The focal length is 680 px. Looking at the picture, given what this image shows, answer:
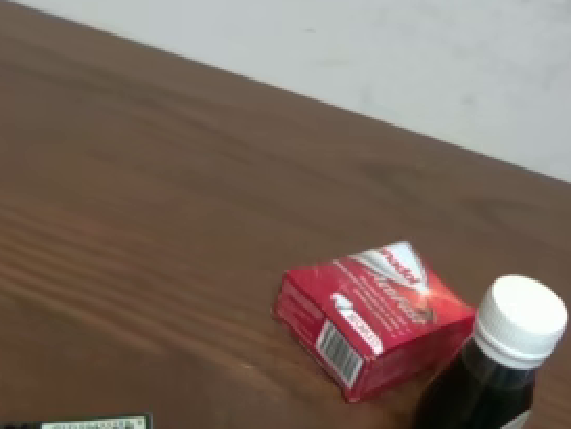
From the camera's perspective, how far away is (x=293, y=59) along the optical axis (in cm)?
63.3

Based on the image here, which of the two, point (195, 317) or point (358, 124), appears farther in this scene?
point (358, 124)

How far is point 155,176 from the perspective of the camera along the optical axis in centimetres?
47.2

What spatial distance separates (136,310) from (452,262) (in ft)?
0.702

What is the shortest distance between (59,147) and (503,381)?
347 mm

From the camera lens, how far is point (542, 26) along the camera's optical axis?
553mm

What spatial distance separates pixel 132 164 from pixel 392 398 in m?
0.246

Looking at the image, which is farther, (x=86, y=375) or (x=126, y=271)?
(x=126, y=271)

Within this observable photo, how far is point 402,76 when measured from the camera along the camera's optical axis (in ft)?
2.000

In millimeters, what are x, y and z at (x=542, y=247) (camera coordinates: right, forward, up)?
(195, 497, -25)

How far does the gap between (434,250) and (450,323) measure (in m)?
0.131

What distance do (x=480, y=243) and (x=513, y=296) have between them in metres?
0.251

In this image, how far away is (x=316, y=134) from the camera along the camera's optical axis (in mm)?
579

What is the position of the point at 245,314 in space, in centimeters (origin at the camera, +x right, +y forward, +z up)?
(-2.0, 37.1, -5.4)

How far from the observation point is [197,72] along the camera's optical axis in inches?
25.12

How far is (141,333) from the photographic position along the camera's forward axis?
1.130 ft

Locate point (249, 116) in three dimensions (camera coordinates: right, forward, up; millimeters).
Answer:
(-28, 583, 83)

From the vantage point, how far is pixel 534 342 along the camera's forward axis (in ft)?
0.766

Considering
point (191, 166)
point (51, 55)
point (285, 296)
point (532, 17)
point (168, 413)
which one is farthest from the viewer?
point (51, 55)

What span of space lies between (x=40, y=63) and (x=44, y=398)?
1.187 feet

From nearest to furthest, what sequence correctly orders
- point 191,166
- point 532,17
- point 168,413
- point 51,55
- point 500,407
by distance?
point 500,407 < point 168,413 < point 191,166 < point 532,17 < point 51,55

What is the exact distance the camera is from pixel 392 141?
1.966 ft

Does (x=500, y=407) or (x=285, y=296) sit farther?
(x=285, y=296)
